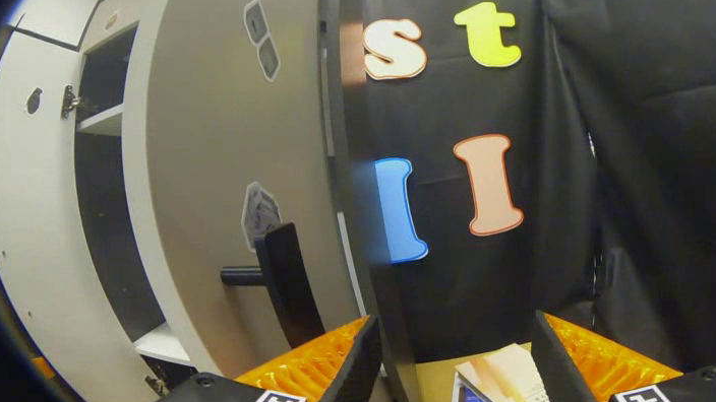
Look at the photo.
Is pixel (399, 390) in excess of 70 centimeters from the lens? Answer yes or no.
No
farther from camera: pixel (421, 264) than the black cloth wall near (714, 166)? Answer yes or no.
Yes
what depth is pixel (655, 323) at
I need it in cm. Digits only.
54.1
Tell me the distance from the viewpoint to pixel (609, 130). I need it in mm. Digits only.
644
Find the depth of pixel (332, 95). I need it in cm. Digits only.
31.5
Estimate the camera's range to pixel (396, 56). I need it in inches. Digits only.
32.5
